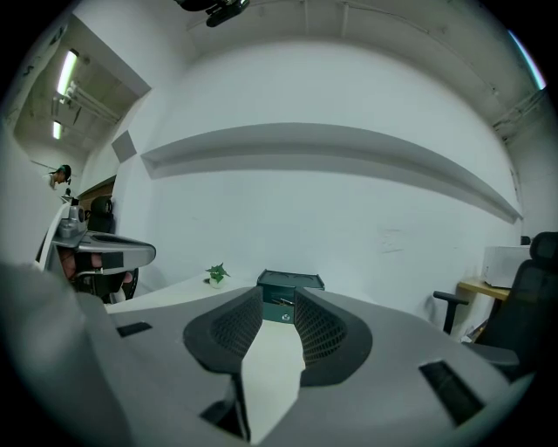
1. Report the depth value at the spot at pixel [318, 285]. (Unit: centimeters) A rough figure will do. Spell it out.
Forty-five centimetres
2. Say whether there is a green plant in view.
Yes, a small one.
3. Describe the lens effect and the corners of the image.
It's a wide fisheye view with curved lines and dark corners.
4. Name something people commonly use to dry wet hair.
A towel.
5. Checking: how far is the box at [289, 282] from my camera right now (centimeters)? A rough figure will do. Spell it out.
Forty-eight centimetres
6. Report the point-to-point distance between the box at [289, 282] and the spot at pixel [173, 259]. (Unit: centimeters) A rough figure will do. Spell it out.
Seventy-seven centimetres
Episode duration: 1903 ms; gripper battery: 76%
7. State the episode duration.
The episode duration is 1903 ms.
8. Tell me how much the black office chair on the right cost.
Can't tell from the photo.
